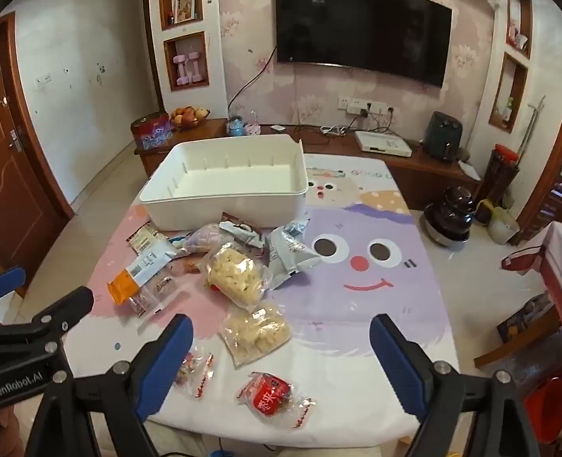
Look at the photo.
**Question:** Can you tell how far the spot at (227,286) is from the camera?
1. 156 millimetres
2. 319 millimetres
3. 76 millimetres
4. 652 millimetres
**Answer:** 2

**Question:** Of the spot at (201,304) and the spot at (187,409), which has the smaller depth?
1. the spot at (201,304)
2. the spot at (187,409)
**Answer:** 2

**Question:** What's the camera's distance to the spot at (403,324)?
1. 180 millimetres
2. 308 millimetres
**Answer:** 2

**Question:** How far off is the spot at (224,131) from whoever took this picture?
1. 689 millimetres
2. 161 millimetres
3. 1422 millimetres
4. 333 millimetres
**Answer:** 3

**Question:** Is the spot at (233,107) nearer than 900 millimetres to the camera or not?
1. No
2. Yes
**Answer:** 1

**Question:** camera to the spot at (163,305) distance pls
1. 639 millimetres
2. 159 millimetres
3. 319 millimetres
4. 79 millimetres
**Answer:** 3

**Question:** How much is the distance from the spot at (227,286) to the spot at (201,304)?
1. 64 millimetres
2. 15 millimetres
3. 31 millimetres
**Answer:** 1

